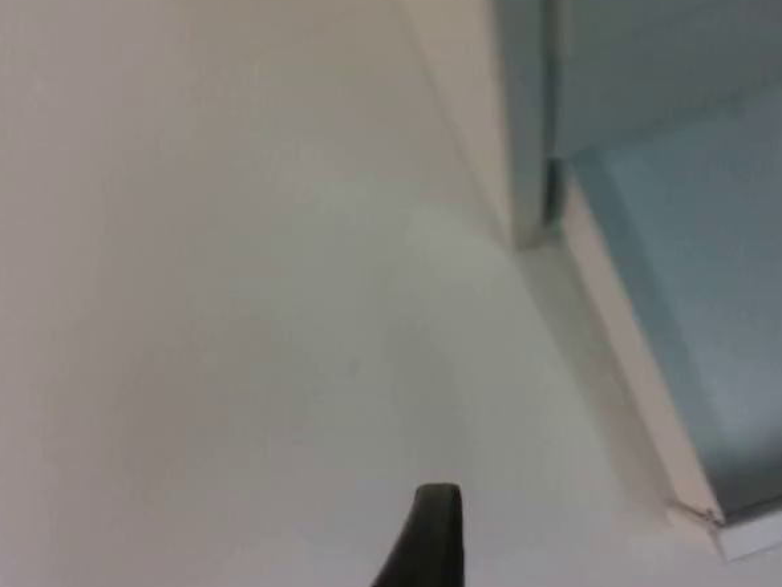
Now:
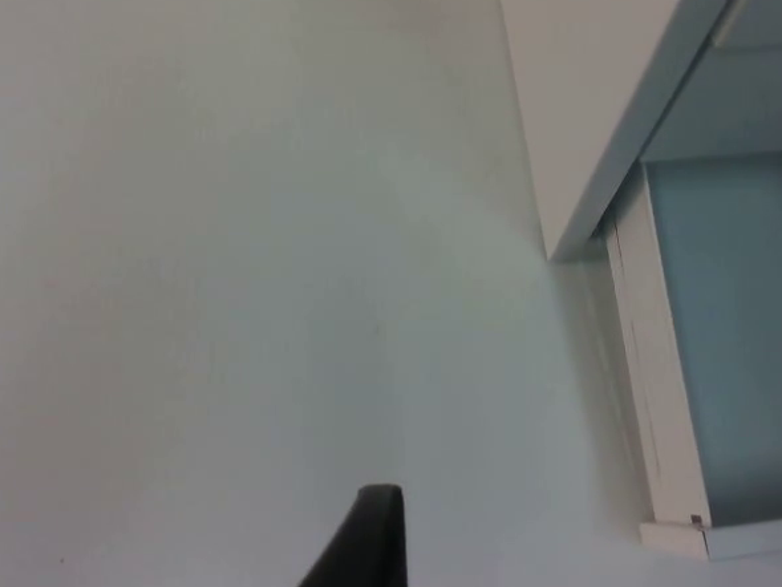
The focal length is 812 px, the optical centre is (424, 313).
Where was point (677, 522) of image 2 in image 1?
[697, 510]
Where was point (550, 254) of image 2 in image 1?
[510, 246]
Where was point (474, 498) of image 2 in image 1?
[490, 523]
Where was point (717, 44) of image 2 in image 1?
[571, 54]
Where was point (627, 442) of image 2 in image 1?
[633, 426]
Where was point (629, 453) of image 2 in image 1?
[638, 437]
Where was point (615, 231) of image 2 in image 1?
[563, 218]
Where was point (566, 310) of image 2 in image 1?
[541, 301]
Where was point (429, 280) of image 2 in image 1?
[395, 307]
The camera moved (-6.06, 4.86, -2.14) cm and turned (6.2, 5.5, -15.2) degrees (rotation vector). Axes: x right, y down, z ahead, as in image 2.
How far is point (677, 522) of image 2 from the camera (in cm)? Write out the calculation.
Same point in image 1: (697, 510)
Lens distortion: small
With the camera's turn undone = (697, 510) rotated by (-6.2, -5.5, 15.2) degrees = (549, 655)
Shift in y = 655 - 522 = 133 px
Pixels from centre = 655 - 313 = 342 px
Depth = (focal length * move down - pixels from centre * move ahead) / shift = (812 * 4.86 - 342 * (-2.14)) / 133 = (3946.32 - (-731.88)) / 133 = 4678.2 / 133 = 35.2 cm
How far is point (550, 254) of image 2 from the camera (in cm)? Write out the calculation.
Same point in image 1: (510, 246)
Lens distortion: small
With the camera's turn undone = (510, 246) rotated by (-6.2, -5.5, 15.2) degrees = (435, 348)
Shift in x = 435 - 550 = -115 px
Pixels from centre = 435 - 424 = 11 px
Depth = (focal length * move right - pixels from centre * move ahead) / shift = (812 * (-6.06) - 11 * (-2.14)) / (-115) = (-4920.72 - (-23.54)) / (-115) = -4897.18 / (-115) = 42.6 cm
